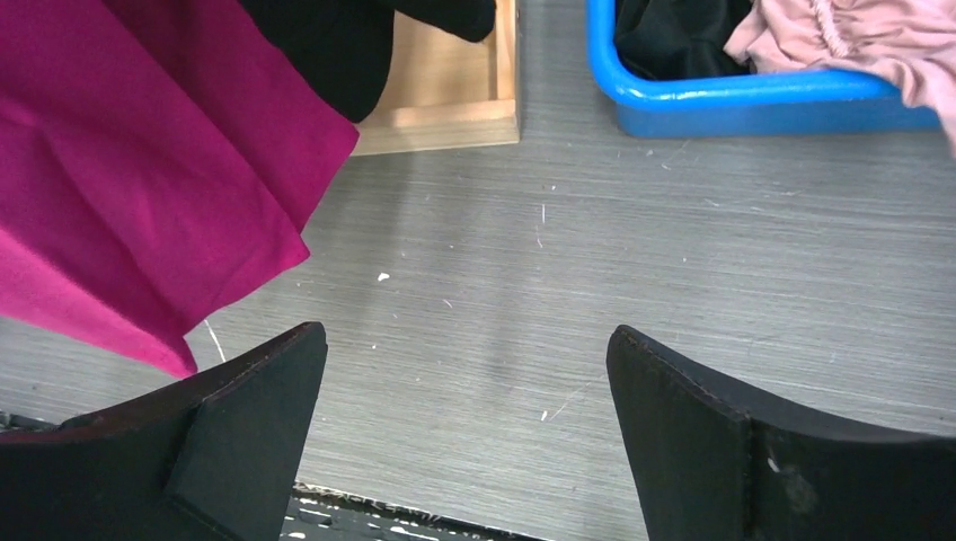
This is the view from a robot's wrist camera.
Quick one: is the magenta garment at (147,169) leftward of the tool tip?
Options: Yes | No
-> Yes
Along the tool's pointing axis, how far past the tip is the magenta garment at (147,169)?
Options: 4.8 cm | 2.7 cm | 1.5 cm | 8.7 cm
-> 8.7 cm
